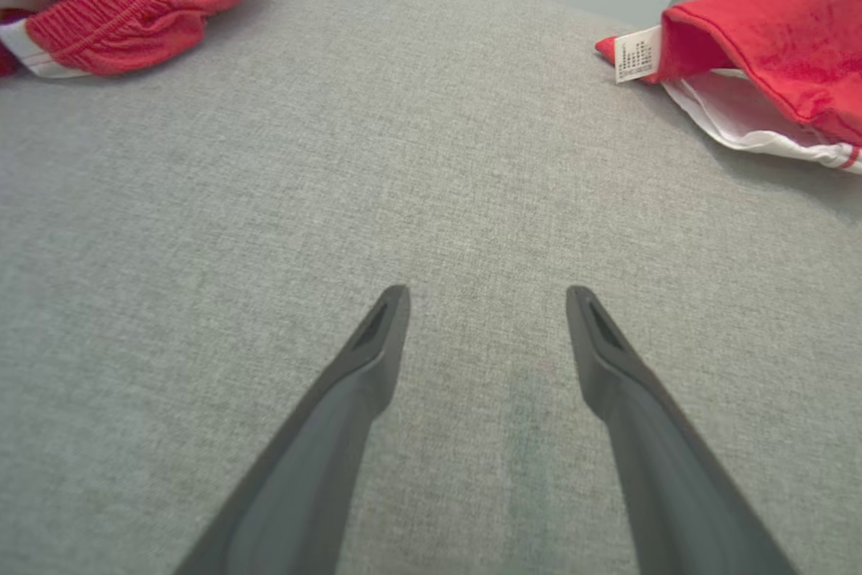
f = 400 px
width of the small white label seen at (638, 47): 2.5 cm
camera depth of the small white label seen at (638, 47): 23.0 cm
